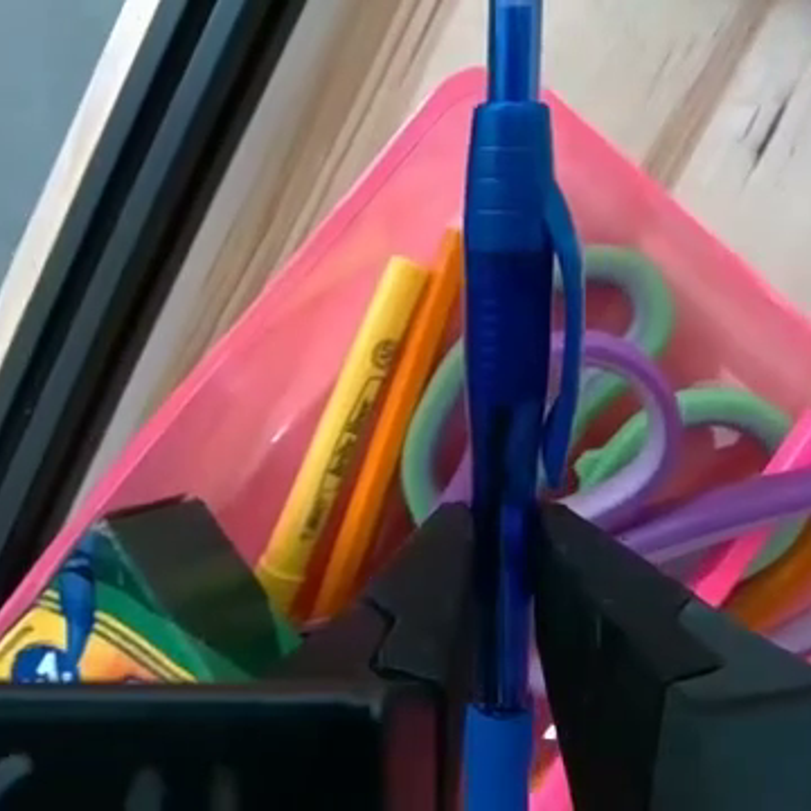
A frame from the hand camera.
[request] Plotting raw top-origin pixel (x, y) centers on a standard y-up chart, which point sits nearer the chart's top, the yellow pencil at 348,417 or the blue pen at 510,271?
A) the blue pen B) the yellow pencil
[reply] B
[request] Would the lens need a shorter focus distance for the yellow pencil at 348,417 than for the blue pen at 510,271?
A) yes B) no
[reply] B
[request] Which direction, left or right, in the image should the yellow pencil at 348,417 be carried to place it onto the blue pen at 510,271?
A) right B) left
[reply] A
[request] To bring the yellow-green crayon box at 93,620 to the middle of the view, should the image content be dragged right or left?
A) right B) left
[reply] A
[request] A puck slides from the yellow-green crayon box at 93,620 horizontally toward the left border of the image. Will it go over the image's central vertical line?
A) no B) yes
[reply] A
